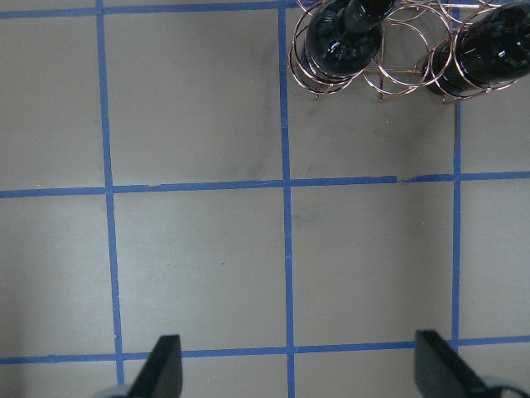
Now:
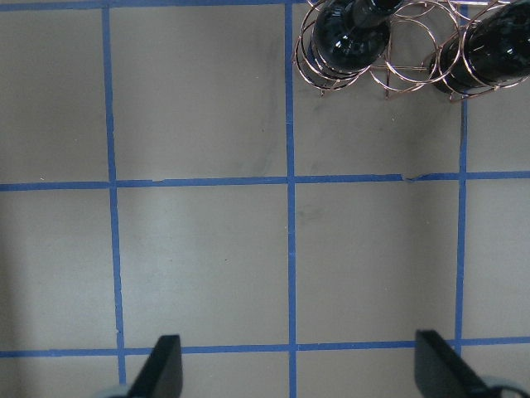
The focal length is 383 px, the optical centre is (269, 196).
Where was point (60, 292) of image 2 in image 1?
[58, 298]
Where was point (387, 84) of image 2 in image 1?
[381, 87]
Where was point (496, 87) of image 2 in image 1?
[488, 89]
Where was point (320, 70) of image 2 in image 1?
[313, 75]
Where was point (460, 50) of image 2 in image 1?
[451, 53]
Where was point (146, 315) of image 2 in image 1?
[144, 320]
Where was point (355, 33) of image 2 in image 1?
[347, 38]
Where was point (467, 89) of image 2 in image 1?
[460, 92]
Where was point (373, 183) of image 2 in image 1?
[368, 185]
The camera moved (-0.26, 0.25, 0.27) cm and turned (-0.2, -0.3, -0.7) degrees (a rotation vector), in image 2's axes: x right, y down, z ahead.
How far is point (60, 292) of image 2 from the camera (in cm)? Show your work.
Match in image 1: (58, 298)
Lens distortion: small
Without the rotation = (58, 298) rotated by (0.2, 0.3, 0.7) degrees = (60, 294)
Parallax in y = 294 - 292 = 2 px, too small to triangulate
Depth ≈ 53.8 cm
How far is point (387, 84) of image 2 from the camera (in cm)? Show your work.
Match in image 1: (381, 87)
Lens distortion: small
Without the rotation = (381, 87) rotated by (0.2, 0.3, 0.7) degrees = (385, 87)
Parallax in y = 87 - 84 = 3 px, too small to triangulate
Depth ≈ 51.4 cm
